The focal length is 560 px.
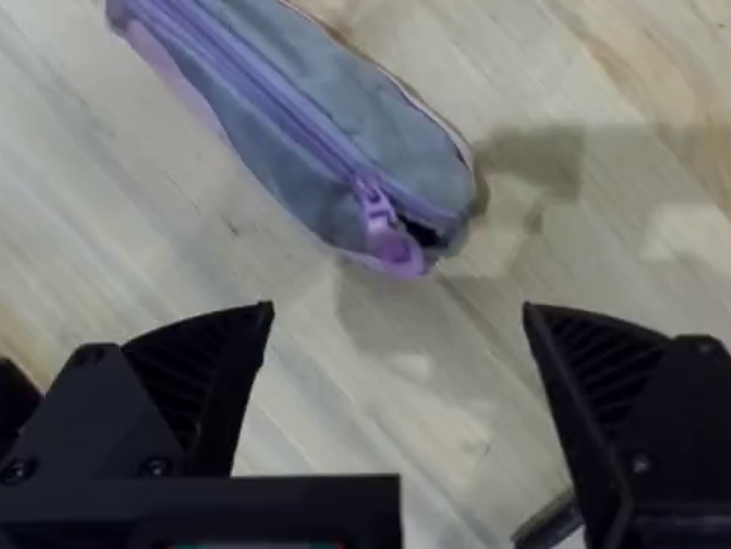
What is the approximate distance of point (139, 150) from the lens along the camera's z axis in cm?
34.3

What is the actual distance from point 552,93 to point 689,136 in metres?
0.071

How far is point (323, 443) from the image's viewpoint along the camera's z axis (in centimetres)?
36.2

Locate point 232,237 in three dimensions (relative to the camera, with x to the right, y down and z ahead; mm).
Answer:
(-80, -23, 342)

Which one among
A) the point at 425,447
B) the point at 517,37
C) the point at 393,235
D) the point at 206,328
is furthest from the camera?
the point at 425,447

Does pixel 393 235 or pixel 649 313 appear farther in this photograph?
pixel 649 313

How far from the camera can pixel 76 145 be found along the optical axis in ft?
1.157

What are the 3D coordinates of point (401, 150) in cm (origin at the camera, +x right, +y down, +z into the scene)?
(1.5, -5.2, 23.4)

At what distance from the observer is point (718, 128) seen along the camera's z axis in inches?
10.40

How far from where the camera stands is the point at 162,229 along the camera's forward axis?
353mm

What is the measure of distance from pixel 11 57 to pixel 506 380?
14.03 inches

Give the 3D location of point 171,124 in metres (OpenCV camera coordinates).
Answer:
(-0.114, -0.089, 0.334)

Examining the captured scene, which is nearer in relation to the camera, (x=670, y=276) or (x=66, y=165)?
(x=670, y=276)

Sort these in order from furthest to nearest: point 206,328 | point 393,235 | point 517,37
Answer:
point 517,37 → point 393,235 → point 206,328

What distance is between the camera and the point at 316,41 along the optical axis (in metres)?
0.245

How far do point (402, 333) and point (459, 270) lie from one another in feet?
0.168

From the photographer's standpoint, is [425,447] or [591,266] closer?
[591,266]

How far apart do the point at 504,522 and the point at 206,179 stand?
0.911 feet

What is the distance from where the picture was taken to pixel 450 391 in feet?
1.088

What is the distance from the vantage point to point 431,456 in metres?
0.345

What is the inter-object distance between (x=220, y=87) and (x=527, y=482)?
10.87 inches

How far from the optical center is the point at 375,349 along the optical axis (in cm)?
33.7

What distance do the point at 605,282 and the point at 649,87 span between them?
0.101 meters
